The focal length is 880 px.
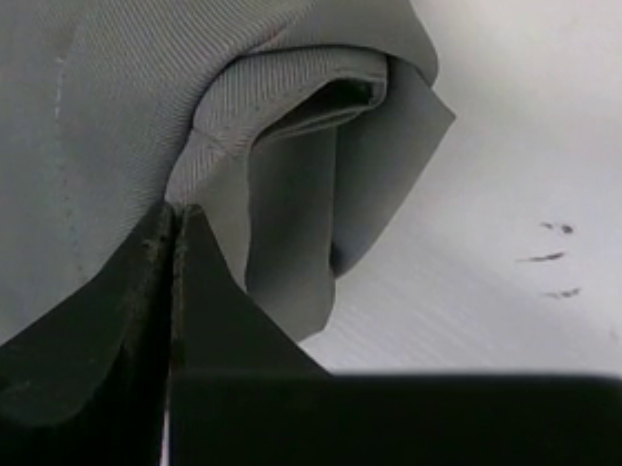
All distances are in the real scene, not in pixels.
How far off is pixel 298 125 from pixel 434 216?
0.419 feet

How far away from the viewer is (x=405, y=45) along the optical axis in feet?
0.66

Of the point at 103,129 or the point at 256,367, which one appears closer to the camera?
the point at 256,367

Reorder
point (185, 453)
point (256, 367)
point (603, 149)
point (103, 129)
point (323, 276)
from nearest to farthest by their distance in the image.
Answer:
point (185, 453)
point (256, 367)
point (103, 129)
point (323, 276)
point (603, 149)

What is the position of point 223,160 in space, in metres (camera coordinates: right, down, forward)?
(-0.017, -0.014, 0.168)

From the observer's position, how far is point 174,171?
170mm

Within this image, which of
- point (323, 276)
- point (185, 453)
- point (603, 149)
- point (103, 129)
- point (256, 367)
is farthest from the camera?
point (603, 149)

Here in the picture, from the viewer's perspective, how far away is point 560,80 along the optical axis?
299mm

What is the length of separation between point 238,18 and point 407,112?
7.9cm

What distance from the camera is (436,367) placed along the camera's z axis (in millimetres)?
316

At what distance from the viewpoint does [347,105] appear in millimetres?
196

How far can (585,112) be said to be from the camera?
0.988 ft

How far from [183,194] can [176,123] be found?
0.55 inches

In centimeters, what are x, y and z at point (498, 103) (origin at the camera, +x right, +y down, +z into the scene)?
(6.3, -4.4, 29.9)

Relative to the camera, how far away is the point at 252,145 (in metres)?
0.17

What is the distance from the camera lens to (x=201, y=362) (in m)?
0.08

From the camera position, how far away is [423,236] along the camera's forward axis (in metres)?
0.31

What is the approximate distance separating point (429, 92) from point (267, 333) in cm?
15.3

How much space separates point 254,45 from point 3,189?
0.338 feet

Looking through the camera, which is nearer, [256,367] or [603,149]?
[256,367]

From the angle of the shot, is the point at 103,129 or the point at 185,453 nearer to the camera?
the point at 185,453

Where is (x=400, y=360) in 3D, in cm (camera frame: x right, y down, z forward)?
(3.0, 4.3, 31.5)

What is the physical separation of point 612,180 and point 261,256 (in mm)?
133
